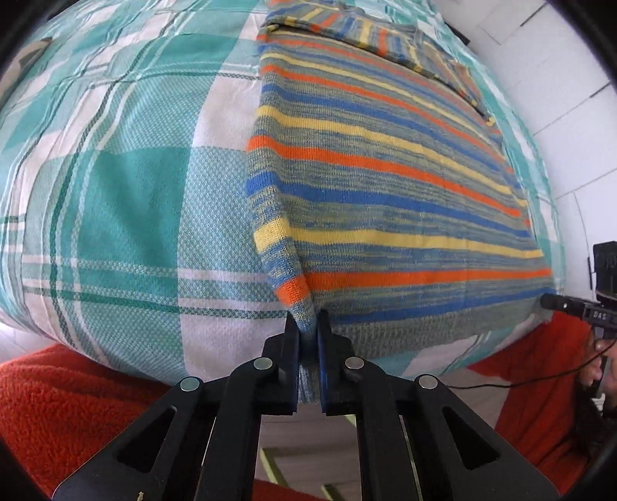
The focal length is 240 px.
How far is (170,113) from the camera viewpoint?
0.395ft

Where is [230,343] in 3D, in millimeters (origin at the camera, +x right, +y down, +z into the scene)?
(-37, 43, 108)

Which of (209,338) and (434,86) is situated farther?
(434,86)

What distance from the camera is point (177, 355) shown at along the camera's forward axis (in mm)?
102

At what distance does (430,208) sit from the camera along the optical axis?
15.3 centimetres

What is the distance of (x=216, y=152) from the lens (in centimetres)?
12.5

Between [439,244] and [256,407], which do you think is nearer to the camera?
[256,407]

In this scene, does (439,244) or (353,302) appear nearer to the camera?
(353,302)

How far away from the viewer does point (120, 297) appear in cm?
9.6

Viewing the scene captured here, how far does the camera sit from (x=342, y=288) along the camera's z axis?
0.402 feet

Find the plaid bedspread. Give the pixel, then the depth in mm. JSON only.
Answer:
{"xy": [127, 200], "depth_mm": 106}

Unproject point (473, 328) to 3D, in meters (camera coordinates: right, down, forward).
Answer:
(0.134, 0.057, 0.149)

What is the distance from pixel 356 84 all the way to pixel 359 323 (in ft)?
0.63

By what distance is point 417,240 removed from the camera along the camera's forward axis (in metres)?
0.14

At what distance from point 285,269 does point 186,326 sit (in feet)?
0.19

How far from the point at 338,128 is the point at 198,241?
0.12 metres

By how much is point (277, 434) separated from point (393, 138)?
29.68 inches

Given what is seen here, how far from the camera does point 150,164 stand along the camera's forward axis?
0.11 m
